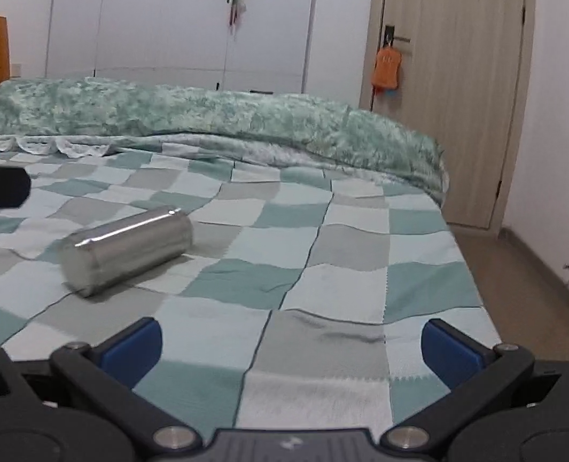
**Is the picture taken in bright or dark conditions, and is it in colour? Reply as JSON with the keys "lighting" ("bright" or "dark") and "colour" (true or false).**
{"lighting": "bright", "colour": true}

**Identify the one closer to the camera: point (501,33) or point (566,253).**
Between point (501,33) and point (566,253), the one more in the foreground is point (566,253).

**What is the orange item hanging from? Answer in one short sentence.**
It is hanging from the door handle.

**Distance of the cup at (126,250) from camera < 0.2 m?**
No.

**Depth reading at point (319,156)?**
From the lens, point (319,156) is about 0.90 m away.

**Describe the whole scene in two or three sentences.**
A shiny metal cylinder lies on its side on a bed covered with a green, grey and white checked sheet, with a rumpled green patterned cover along the far side. Behind the bed are white cupboard doors and a light wooden door with an orange item hanging on its handle. Black gripper fingers with blue pads are visible along the bottom of the view.

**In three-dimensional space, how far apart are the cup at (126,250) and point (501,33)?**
From the cup at (126,250) to point (501,33) it is 2.19 m.

